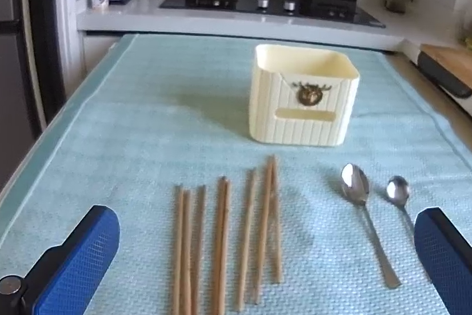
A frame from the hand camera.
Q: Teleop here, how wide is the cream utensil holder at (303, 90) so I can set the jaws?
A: From the image, the width of the cream utensil holder at (303, 90) is estimated at 16.1 centimetres.
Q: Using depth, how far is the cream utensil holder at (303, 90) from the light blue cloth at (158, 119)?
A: A string stretched from the cream utensil holder at (303, 90) to the light blue cloth at (158, 119) would measure 25.9 centimetres.
